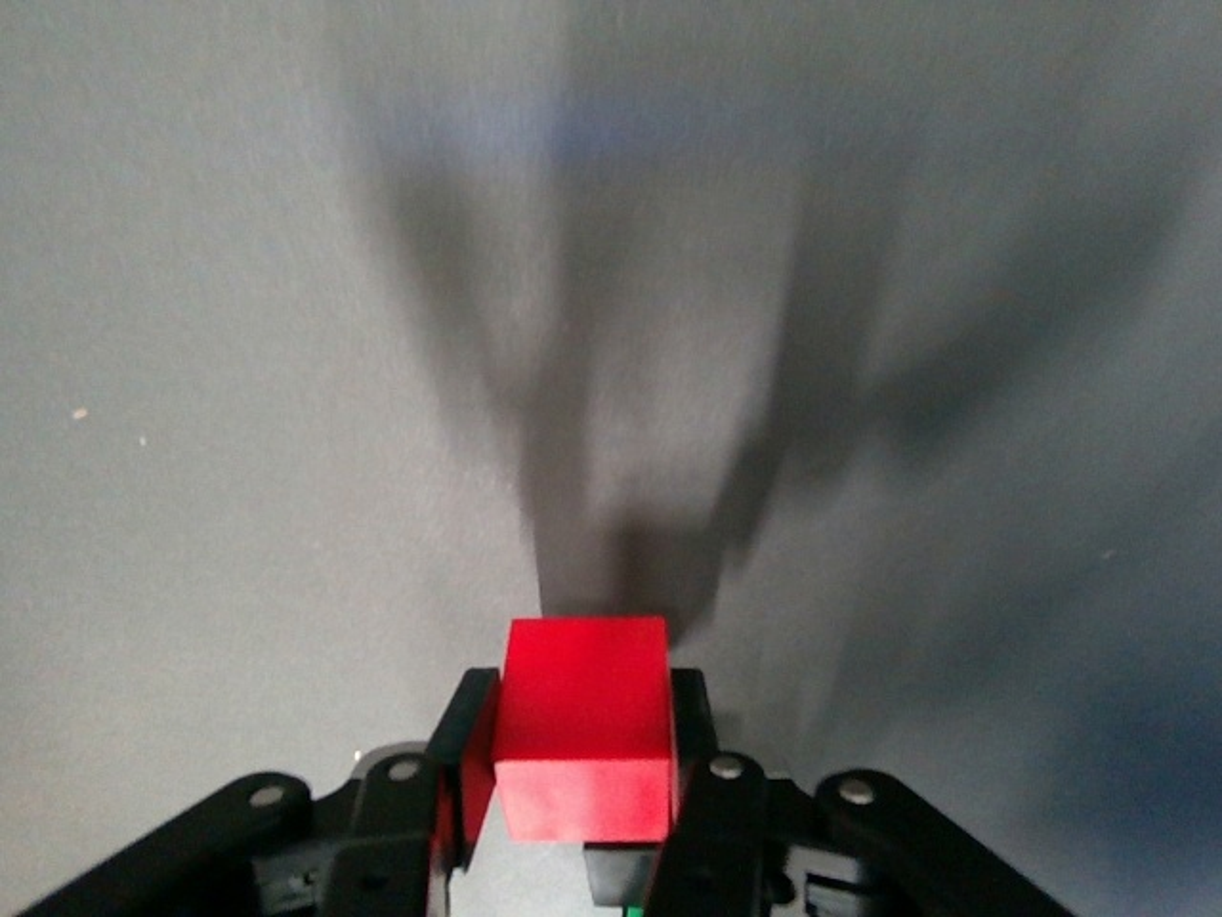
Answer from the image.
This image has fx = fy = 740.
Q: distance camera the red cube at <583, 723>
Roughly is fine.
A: 14 cm
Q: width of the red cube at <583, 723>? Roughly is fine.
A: 3 cm
